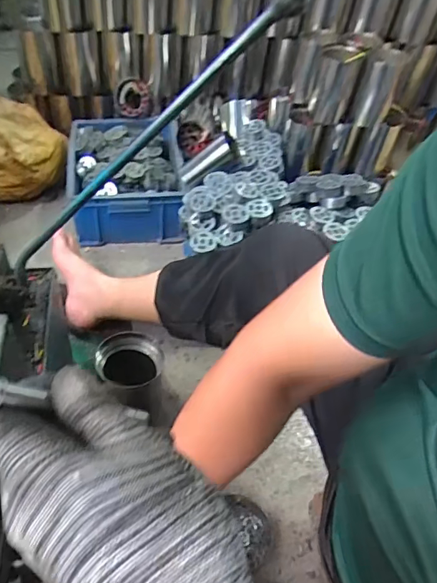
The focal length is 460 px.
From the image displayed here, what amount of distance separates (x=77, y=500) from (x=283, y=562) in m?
0.687

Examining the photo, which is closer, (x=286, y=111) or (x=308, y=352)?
(x=308, y=352)

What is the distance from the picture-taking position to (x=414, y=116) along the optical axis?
168.3 cm

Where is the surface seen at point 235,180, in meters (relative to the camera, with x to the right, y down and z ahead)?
(0.028, -0.230, 1.088)

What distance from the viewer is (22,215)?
131.9 centimetres

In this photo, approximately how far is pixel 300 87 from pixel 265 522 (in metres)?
1.116

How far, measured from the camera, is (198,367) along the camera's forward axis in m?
0.988

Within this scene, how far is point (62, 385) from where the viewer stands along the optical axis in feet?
0.648

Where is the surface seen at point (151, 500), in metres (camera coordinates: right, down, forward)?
(-0.024, 0.077, 0.156)

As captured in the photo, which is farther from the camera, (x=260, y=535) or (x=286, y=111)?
(x=286, y=111)

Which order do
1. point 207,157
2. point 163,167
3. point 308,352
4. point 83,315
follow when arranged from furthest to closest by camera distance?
point 163,167, point 207,157, point 83,315, point 308,352

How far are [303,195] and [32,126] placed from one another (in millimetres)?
801

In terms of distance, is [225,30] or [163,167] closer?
[163,167]

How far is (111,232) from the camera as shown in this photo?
1.253m

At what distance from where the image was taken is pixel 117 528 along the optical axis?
150 mm

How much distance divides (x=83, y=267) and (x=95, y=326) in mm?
131

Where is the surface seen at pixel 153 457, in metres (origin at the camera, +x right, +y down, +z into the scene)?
(-0.025, 0.066, 0.171)

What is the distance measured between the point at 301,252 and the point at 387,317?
396 mm

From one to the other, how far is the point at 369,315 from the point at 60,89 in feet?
5.508

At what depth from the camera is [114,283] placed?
95.0 centimetres

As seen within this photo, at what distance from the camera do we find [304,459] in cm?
86.0

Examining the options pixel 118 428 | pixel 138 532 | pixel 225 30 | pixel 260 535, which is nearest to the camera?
pixel 138 532

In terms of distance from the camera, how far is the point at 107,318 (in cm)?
96.5
